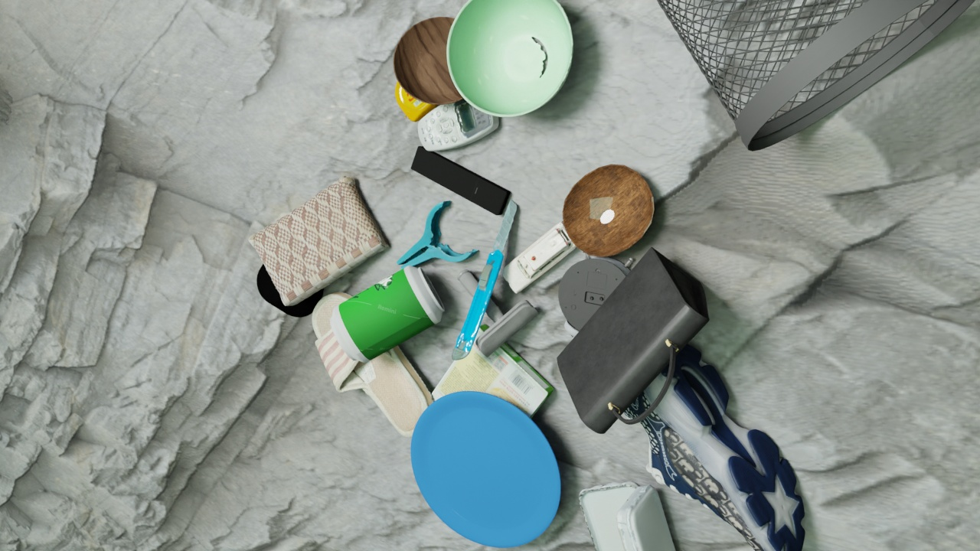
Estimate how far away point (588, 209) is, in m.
0.824
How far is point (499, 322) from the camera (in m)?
0.905
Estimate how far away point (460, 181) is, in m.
0.931
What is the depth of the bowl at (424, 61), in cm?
89.4
